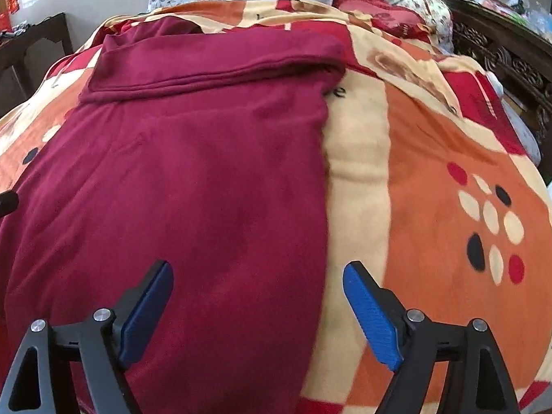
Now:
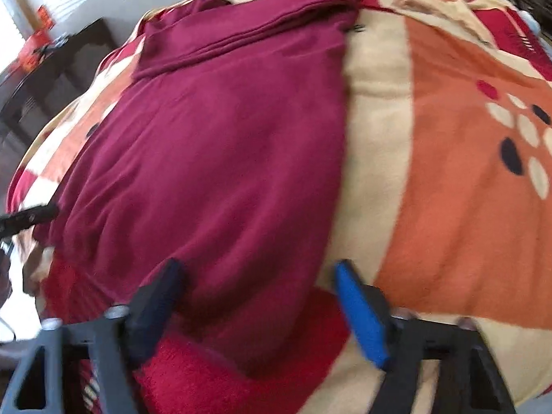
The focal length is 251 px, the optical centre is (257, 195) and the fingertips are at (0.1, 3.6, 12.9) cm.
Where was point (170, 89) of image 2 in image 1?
[122, 127]
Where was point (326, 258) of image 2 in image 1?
[310, 367]
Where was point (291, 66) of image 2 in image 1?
[267, 133]
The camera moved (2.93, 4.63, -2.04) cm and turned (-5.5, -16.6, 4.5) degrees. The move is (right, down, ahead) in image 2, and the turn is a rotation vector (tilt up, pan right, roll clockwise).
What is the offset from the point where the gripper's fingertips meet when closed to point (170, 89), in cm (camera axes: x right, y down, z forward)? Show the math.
In image 1: (122, 127)
Lens distortion: too large to triangulate
Estimated depth ≈ 29.2 cm
Right of the camera ≈ -11.4 cm
Down from the camera ≈ -13.8 cm
From the fingertips = (right, down, depth) − fingertips = (-11.4, -13.8, 29.2) − (0.1, 3.6, 12.9) = (-11.5, -17.4, 16.3) cm
Between the fingers? no
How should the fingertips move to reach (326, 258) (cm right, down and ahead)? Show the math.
In image 1: (310, 367)
Lens distortion: too large to triangulate
Estimated depth ≈ 12.6 cm
Right of the camera ≈ 3.6 cm
Down from the camera ≈ 3.3 cm
From the fingertips = (right, down, depth) − fingertips = (3.6, 3.3, 12.6) − (0.1, 3.6, 12.9) = (3.5, -0.3, -0.3) cm
Between the fingers? maybe
